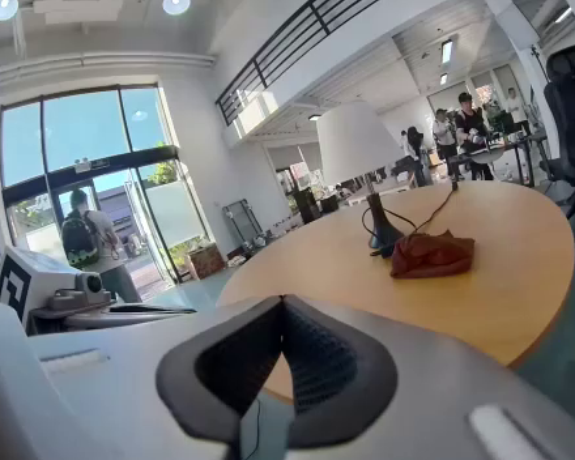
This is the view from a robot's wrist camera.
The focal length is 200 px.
Tell me the distance from the viewpoint to the spot at (245, 214).
4.18m
What's the camera's distance to the spot at (170, 126)?
3.35m
Give me the range from the camera to the spot at (179, 106).
3.39m
How far apart are the spot at (179, 106) and the spot at (444, 271) in real space, point to point?
4.84m
